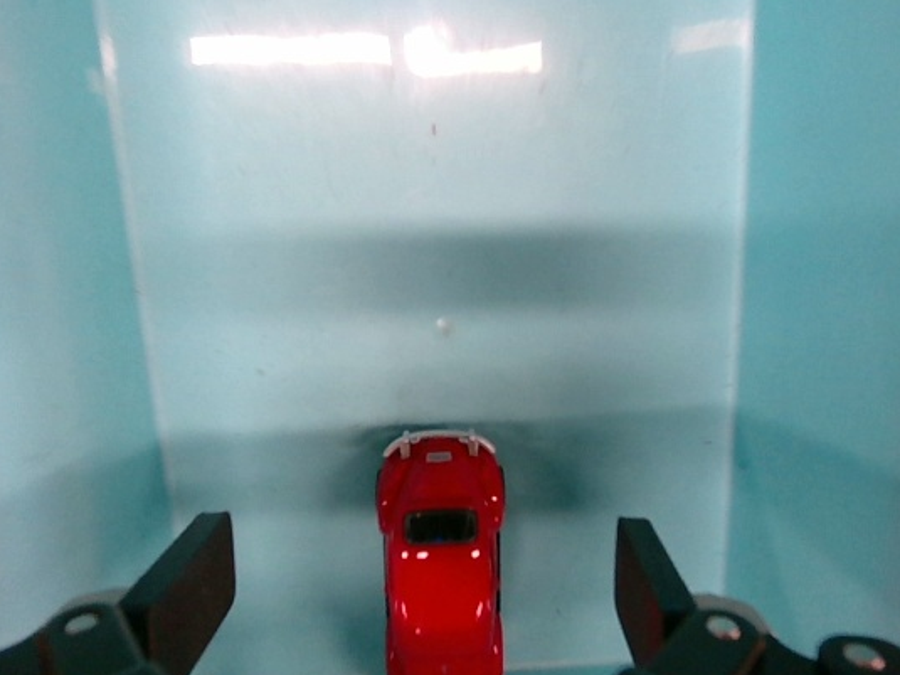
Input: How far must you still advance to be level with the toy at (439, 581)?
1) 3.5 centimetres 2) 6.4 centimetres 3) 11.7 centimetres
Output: 1
